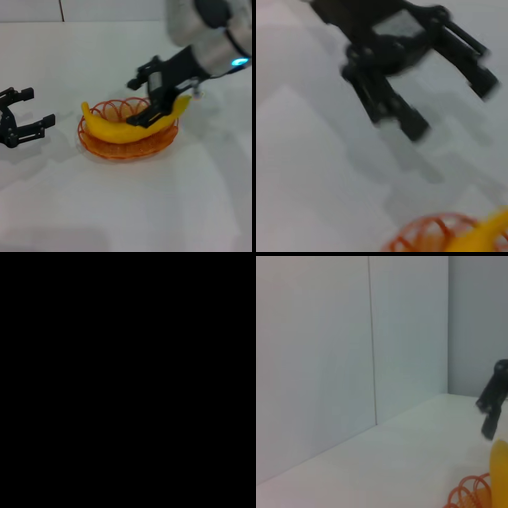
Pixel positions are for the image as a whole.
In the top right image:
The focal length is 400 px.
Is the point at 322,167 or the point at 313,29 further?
the point at 313,29

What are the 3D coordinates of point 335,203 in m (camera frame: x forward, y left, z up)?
(0.341, 0.039, -0.065)

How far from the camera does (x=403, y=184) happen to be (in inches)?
13.93

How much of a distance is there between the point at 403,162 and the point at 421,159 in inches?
0.67

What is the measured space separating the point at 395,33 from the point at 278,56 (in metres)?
0.226

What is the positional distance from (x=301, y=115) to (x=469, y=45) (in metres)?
0.190

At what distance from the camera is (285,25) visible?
1.586ft

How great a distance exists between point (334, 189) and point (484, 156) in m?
0.140

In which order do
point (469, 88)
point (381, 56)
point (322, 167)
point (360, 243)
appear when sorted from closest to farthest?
1. point (381, 56)
2. point (360, 243)
3. point (322, 167)
4. point (469, 88)

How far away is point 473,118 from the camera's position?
0.401 metres

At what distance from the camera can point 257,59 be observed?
44.6 cm

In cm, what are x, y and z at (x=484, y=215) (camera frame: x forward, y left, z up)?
(33.6, -8.6, -7.5)

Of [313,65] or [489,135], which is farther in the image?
[313,65]

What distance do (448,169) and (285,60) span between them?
0.214m

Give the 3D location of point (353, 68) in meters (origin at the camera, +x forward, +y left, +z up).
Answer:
(0.259, 0.018, 0.036)

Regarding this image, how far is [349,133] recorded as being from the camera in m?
0.387

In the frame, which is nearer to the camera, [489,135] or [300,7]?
[489,135]

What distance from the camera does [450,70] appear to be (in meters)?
0.444

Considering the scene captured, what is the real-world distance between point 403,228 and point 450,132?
0.362ft

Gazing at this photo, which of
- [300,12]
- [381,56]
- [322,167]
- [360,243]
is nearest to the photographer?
[381,56]

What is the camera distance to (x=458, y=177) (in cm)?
35.8

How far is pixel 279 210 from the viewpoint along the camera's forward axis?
33.7 centimetres

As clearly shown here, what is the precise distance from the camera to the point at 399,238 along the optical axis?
0.288m
